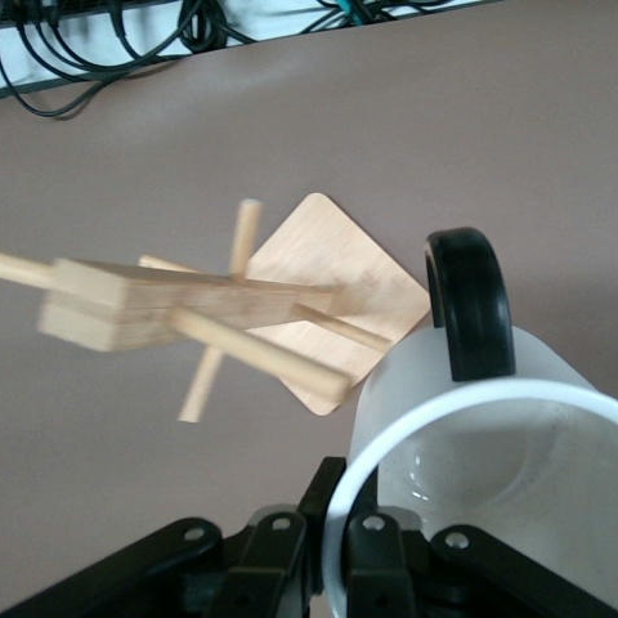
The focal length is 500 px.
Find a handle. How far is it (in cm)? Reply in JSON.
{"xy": [468, 292], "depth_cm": 12.3}
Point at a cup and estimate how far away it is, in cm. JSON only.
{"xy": [482, 431], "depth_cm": 20.5}
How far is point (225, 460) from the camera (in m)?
0.508
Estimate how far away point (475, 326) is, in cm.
12.2
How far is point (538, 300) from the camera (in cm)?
47.0
